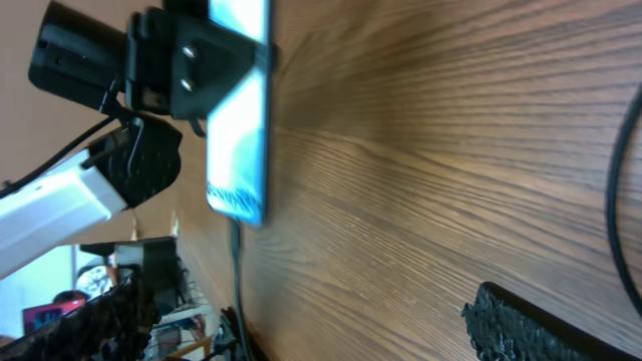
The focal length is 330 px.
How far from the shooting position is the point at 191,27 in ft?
0.66

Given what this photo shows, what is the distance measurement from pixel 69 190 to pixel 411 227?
297mm

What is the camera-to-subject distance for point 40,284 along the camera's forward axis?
2913 mm

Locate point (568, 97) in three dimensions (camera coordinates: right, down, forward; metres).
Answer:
(0.156, -0.051, 0.201)

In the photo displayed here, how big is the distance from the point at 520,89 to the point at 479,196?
0.08 meters

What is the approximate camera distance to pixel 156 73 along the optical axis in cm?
21.9

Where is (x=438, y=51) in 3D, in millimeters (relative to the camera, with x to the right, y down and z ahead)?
(101, -107, 271)

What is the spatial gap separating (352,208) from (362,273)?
2.74 inches

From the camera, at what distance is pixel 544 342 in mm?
67

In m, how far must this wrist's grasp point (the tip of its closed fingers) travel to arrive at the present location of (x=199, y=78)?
0.16

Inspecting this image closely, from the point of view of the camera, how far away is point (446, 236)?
26.8cm

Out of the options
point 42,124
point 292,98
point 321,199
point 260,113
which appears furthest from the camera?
point 42,124

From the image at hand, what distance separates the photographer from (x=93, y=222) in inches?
11.45

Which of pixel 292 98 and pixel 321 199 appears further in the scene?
pixel 292 98

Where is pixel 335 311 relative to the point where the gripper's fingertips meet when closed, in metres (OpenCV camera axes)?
(0.020, 0.121, 0.287)

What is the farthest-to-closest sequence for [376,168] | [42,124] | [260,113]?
1. [42,124]
2. [376,168]
3. [260,113]

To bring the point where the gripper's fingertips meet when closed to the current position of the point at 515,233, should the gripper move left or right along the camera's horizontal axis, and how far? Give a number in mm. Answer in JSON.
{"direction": "right", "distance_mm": 138}

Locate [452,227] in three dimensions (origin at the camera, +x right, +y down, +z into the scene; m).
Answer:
(0.109, 0.039, 0.263)

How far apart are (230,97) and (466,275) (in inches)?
8.58

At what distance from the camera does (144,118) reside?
0.28 m

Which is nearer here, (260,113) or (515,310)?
(515,310)

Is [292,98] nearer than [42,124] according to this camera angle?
Yes

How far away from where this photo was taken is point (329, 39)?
0.38 metres

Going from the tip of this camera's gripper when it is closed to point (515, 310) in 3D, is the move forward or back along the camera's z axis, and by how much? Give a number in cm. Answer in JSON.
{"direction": "back", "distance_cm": 1.9}

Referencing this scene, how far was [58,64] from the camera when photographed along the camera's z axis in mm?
240

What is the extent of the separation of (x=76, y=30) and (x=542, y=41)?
32.5cm

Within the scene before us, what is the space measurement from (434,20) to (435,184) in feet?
0.45
